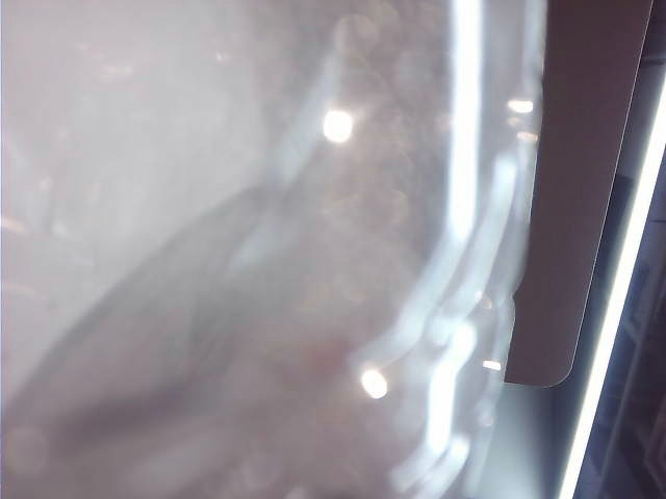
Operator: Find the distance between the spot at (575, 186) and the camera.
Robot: Approx. 434 mm.
